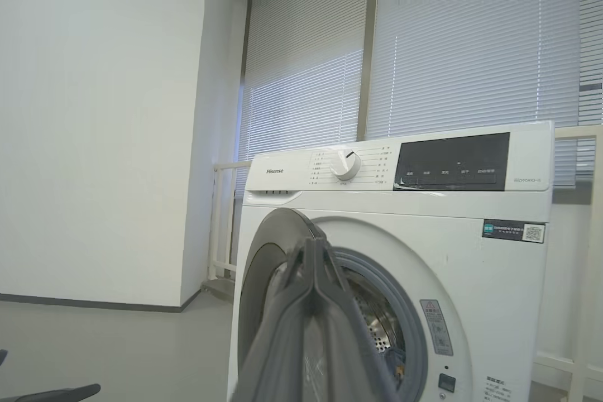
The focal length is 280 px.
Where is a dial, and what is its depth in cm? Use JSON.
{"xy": [345, 162], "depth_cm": 48.8}
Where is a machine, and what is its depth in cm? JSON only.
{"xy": [427, 202], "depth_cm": 39.7}
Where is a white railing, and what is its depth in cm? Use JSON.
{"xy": [576, 366], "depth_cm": 78.7}
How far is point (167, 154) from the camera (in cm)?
144.5
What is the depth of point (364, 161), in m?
0.47
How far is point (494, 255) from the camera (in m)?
0.34
